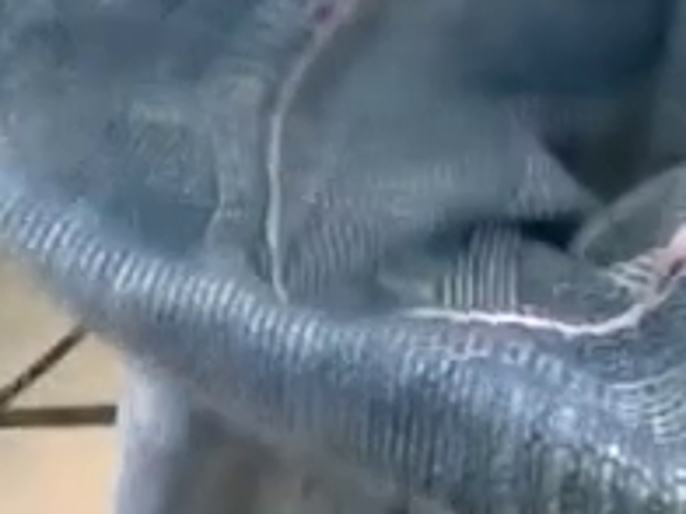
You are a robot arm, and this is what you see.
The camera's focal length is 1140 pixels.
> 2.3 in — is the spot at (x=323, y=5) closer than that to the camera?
no
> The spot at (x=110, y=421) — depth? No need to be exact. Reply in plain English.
92 in.
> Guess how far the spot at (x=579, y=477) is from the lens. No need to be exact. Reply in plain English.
That's 3 in.
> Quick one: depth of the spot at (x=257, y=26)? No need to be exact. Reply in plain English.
It's about 4 in away.
